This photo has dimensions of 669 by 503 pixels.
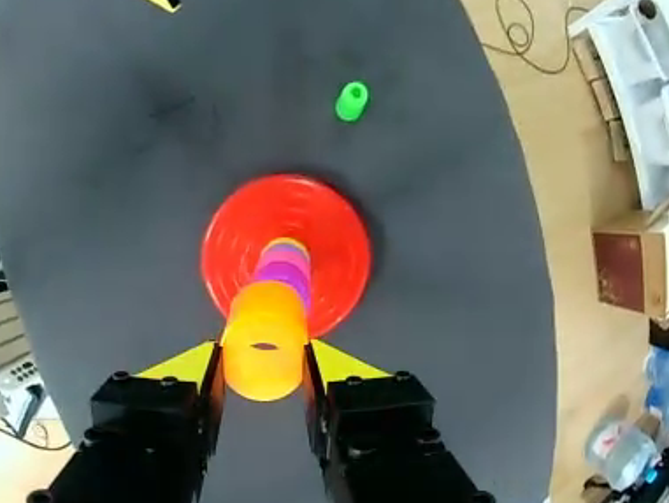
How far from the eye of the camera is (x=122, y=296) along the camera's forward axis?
37.1 cm

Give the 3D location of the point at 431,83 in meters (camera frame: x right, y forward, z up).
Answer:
(0.114, 0.377, 0.183)

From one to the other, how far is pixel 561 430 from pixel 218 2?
194.2 cm

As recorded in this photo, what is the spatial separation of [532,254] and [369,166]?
0.759ft

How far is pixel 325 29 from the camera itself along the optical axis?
0.36m

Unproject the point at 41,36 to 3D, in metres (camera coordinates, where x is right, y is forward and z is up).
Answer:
(-0.385, 0.317, 0.284)

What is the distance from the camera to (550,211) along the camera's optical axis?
1210mm

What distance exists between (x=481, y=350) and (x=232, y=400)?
300mm

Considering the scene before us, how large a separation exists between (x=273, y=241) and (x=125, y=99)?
238 mm

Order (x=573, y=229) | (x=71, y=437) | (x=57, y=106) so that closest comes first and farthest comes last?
(x=57, y=106)
(x=71, y=437)
(x=573, y=229)

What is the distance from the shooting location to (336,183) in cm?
38.0

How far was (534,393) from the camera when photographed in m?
0.44

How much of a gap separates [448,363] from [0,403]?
0.73 metres

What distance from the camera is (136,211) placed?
0.36 metres

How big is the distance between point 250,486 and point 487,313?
36.9 cm

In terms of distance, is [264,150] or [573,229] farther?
[573,229]

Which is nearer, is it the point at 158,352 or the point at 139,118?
the point at 139,118

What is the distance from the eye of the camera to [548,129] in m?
1.18

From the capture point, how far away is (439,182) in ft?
1.28

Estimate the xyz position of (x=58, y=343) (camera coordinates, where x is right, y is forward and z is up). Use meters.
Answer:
(-0.344, 0.370, -0.131)

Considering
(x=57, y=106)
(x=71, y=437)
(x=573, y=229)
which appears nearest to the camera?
(x=57, y=106)

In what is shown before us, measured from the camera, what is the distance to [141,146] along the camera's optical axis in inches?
13.93

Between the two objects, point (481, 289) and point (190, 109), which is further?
point (481, 289)
